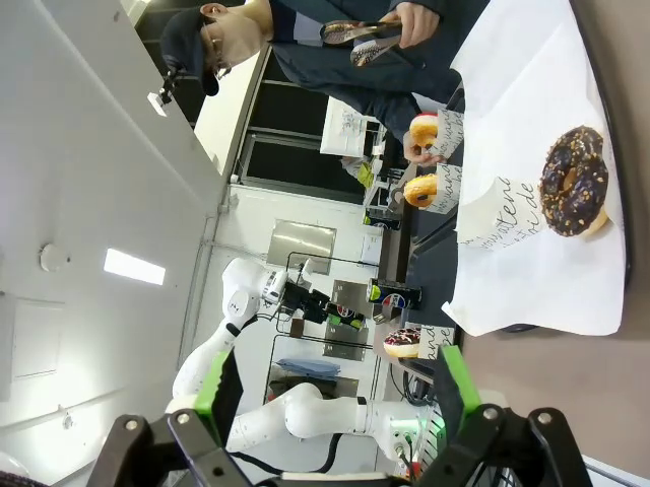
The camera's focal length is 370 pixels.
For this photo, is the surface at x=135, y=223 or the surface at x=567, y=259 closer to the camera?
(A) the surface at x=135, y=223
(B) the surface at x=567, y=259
B
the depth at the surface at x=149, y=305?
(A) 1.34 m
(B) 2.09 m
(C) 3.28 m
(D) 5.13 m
C
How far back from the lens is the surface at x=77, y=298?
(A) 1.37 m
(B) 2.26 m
B
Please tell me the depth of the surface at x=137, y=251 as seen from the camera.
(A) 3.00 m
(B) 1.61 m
A
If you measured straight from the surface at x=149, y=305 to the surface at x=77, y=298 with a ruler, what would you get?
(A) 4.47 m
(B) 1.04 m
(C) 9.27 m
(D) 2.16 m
B
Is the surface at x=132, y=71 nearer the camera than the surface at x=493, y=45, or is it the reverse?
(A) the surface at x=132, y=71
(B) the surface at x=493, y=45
B
